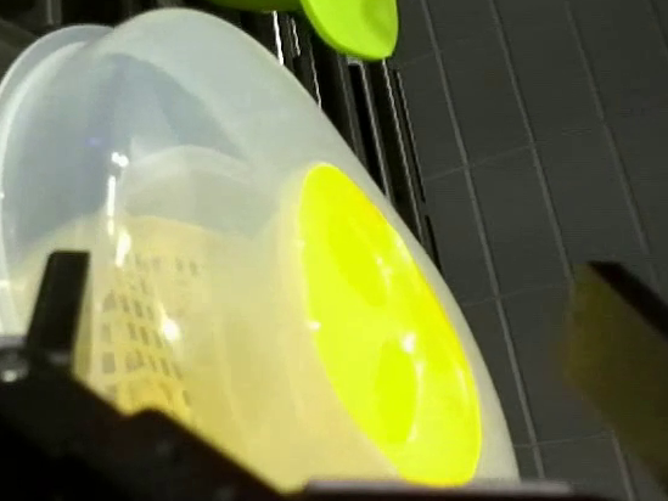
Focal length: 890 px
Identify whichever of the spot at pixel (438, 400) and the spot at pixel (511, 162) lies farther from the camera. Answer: spot at pixel (511, 162)
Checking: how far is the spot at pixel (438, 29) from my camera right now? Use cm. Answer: 69.1
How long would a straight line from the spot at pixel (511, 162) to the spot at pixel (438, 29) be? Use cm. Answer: 12.3
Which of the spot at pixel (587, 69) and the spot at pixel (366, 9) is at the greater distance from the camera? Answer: spot at pixel (587, 69)
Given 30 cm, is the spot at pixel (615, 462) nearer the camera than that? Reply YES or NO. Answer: NO.
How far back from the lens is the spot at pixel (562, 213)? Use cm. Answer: 62.1
